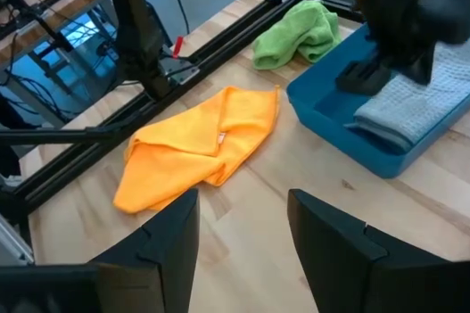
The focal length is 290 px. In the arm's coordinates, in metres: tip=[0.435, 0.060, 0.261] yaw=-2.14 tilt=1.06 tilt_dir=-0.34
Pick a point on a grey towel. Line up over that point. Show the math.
Grey towel: at (439, 91)
Going straight down, the gripper lands at: (327, 311)
Gap right in the picture ≈ 0.192 m
Gap up in the picture ≈ 0.234 m
Picture right, in the arm's axes = (cos(yaw), sin(yaw)) = (cos(-2.14), sin(-2.14)) = (-0.539, -0.842)
Picture up, in the arm's axes = (-sin(yaw), cos(yaw)) = (0.842, -0.539)
Move = gap right × picture right + gap up × picture up = 0.192 × (-0.539, -0.842) + 0.234 × (0.842, -0.539) = (0.094, -0.288) m
Goal = tip + move = (0.435, 0.060) + (0.094, -0.288) = (0.529, -0.228) m
Distance to move = √(0.094² + (-0.288)²) = 0.303 m
Lined up already (within 0.02 m)? 0.303 ≥ 0.02, so no
